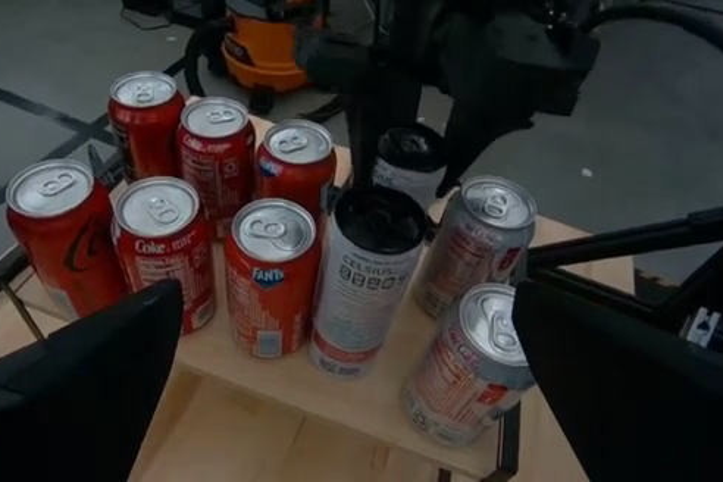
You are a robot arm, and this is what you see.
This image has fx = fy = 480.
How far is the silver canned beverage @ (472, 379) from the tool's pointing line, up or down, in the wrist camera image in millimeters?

125 mm down

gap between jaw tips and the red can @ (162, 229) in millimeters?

220 mm

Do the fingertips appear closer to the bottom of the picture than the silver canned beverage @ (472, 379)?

no

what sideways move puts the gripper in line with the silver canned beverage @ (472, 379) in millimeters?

84 mm to the right

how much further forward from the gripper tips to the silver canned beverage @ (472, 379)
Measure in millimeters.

132 mm

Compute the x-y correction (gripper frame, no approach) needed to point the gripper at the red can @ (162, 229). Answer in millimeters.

105 mm to the left, 53 mm down

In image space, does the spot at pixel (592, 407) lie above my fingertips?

no

